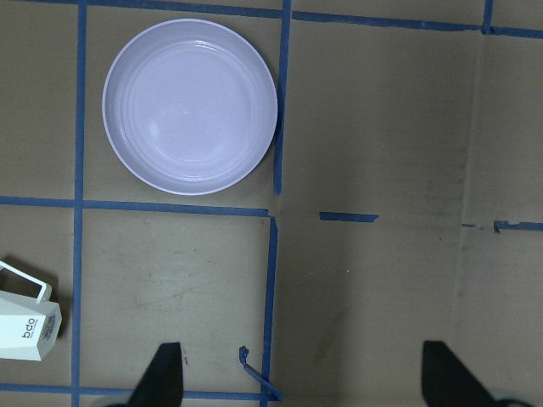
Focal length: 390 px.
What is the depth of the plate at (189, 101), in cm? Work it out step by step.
Physical size ≈ 19.4 cm
Edge pixels: (189, 19), (189, 194)
Size in the image = 194 − 19 = 175 px
Distance = focal length × physical size ÷ size in the image = 390 × 19.4 ÷ 175 = 43.2 cm
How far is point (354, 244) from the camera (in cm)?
47.7
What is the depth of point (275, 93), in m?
0.44
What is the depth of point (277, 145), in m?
0.46
